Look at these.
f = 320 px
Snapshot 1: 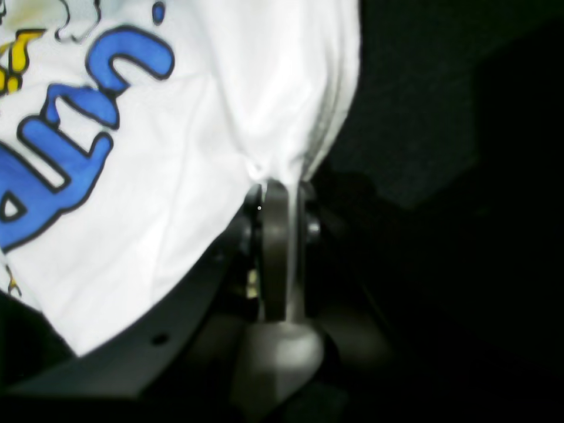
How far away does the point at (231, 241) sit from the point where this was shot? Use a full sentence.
In camera coordinates, the point at (231, 241) has a depth of 9 cm.

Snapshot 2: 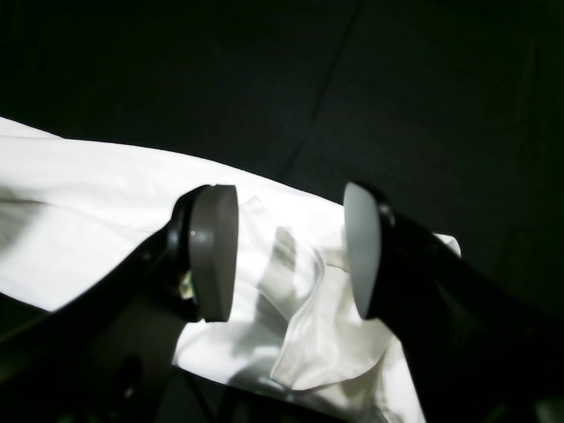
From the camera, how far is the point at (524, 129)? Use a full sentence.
From the viewpoint of this photo, the point at (524, 129) is 36 cm away.

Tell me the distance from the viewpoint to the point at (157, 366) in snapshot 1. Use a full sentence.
The point at (157, 366) in snapshot 1 has a depth from the camera of 5 cm.

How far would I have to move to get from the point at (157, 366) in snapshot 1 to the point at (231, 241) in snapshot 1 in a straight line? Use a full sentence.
Measured point to point, the point at (157, 366) in snapshot 1 and the point at (231, 241) in snapshot 1 are 4 cm apart.

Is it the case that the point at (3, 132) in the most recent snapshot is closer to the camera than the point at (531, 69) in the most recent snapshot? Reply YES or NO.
YES

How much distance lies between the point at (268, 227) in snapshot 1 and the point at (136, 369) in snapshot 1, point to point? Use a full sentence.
The straight-line distance between the point at (268, 227) in snapshot 1 and the point at (136, 369) in snapshot 1 is 5 cm.

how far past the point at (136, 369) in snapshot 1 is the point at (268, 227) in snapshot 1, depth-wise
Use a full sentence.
The difference in camera distance, the point at (268, 227) in snapshot 1 minus the point at (136, 369) in snapshot 1, is 4 cm.

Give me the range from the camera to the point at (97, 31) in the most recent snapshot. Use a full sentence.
The depth of the point at (97, 31) in the most recent snapshot is 36 cm.

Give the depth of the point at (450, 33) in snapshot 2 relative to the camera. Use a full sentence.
The distance between the lens and the point at (450, 33) in snapshot 2 is 40 cm.

